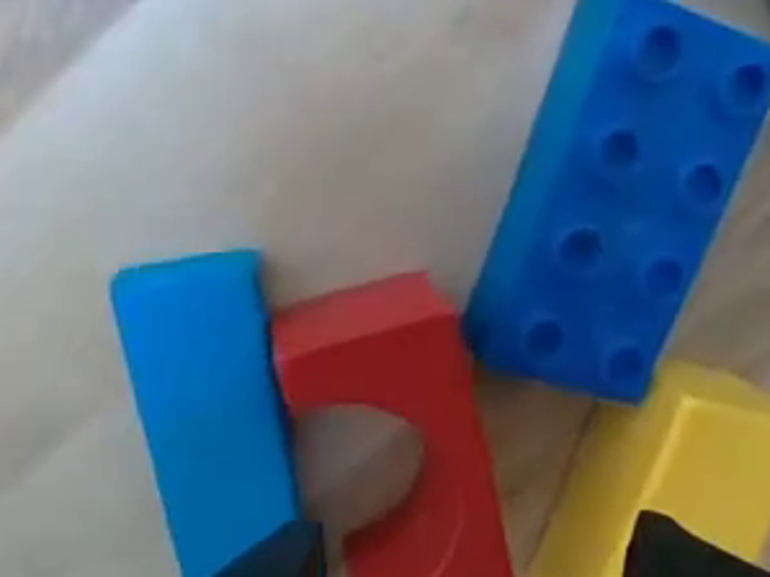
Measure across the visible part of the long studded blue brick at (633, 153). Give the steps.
Actual span ≈ 6.1 cm
Edge pixels: (540, 378), (691, 14)
Span in the image = √((691 - 540)² + (378 - 14)²) = 394 px
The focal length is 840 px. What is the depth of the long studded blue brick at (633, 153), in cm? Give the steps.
Depth = focal length · actual span / span in the image = 840 · 6.1 / 394 = 13.0 cm
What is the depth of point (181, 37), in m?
0.13
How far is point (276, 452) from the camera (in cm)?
13.9
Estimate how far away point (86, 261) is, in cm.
14.5
